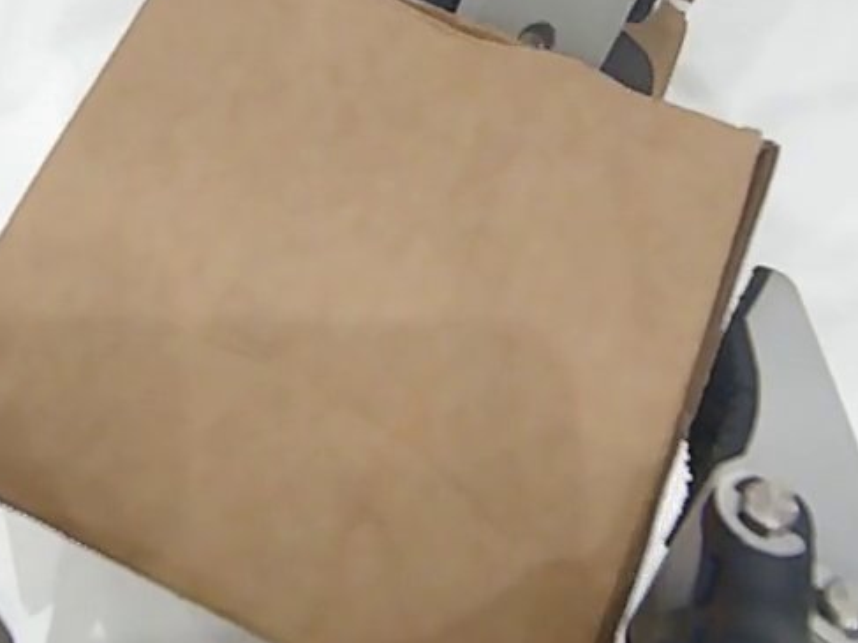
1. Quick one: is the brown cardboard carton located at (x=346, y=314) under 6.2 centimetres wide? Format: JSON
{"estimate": false}
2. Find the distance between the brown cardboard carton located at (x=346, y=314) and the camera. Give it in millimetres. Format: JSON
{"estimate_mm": 98}
